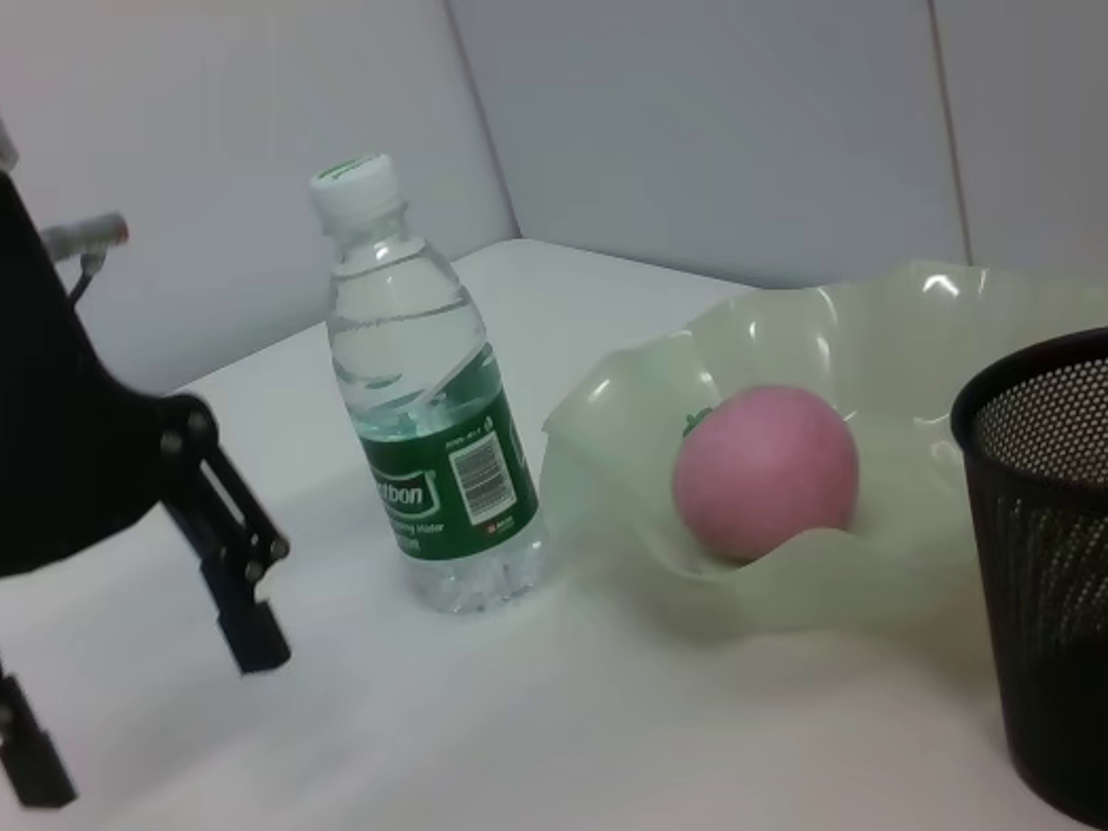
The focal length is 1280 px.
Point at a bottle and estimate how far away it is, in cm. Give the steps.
Pixel: (415, 362)
Endpoints: (344, 165), (498, 602)
Span in pixels = √((498 − 344)² + (602 − 165)²) = 463 px
Actual span ≈ 17.8 cm
Depth = focal length × actual span / span in pixels = 1280 × 17.8 / 463 = 49.2 cm
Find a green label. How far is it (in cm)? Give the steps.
Pixel: (457, 489)
Endpoints: (386, 508), (524, 460)
Span in pixels = √((524 − 386)² + (508 − 460)²) = 146 px
Actual span ≈ 5.6 cm
Depth = focal length × actual span / span in pixels = 1280 × 5.6 / 146 = 49.1 cm
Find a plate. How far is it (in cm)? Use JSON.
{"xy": [889, 345], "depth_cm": 53.0}
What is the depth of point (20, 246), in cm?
31.7
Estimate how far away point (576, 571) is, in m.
0.507
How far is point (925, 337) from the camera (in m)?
0.519
